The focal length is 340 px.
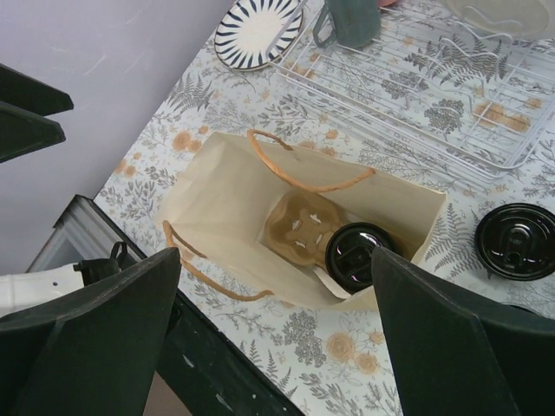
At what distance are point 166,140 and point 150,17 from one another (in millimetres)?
252

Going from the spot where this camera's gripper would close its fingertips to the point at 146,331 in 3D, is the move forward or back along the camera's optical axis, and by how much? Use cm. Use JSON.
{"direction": "back", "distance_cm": 3.7}

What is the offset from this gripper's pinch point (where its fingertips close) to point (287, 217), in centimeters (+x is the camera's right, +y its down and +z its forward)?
(1.7, -0.9, 40.4)

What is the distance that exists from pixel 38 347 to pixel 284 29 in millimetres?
745

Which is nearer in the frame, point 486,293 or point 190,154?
point 486,293

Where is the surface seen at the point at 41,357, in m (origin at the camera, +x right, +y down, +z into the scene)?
(-0.044, 0.027, 0.063)

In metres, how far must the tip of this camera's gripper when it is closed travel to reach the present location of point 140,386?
0.070

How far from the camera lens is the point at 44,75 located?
611mm

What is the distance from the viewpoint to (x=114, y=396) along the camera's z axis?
0.297 ft

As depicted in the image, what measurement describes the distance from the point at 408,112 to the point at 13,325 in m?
0.587

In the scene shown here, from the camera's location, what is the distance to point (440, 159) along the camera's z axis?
20.36 inches

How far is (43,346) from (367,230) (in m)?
0.379

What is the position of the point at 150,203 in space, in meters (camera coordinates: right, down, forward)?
(-0.265, -0.018, 0.707)

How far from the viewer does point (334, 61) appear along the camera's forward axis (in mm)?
635

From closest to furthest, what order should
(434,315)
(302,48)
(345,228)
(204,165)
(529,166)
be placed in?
(434,315)
(204,165)
(345,228)
(529,166)
(302,48)

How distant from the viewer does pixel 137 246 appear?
27.12 inches

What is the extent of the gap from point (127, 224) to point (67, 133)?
22.1 cm

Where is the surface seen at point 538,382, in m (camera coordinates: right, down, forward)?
(0.044, 0.029, 0.057)

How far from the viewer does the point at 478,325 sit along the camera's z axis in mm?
70

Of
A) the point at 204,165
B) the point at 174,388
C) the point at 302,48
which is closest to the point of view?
the point at 204,165

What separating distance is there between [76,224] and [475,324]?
86.3 centimetres

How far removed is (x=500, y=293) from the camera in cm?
44.3

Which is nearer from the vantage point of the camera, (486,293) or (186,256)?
(486,293)

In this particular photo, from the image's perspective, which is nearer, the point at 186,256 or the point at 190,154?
the point at 186,256

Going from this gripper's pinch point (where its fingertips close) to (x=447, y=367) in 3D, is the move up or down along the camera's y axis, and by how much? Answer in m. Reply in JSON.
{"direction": "down", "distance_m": 0.019}

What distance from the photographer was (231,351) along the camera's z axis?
557 mm

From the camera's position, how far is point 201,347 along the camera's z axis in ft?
1.900
